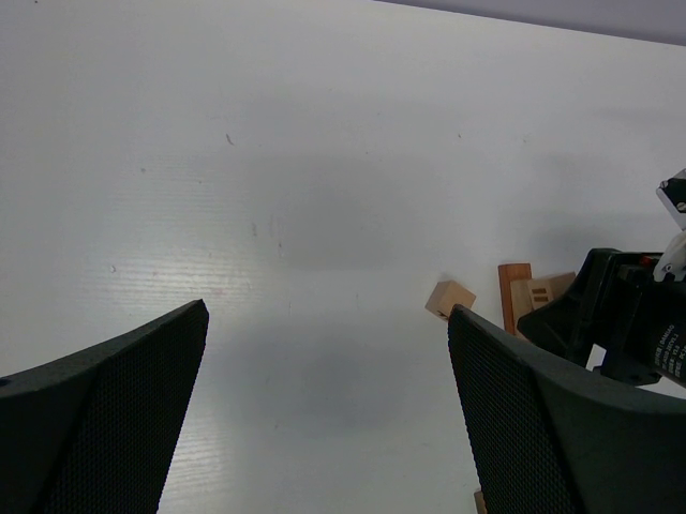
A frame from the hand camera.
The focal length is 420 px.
Is the small tan cube at <448, 295> located on the left relative to the gripper in this image? Answer: no
Robot, how far forward along the approach axis is the small tan cube at <448, 295> from your fingertips? No need to be exact. Answer: roughly 14 cm
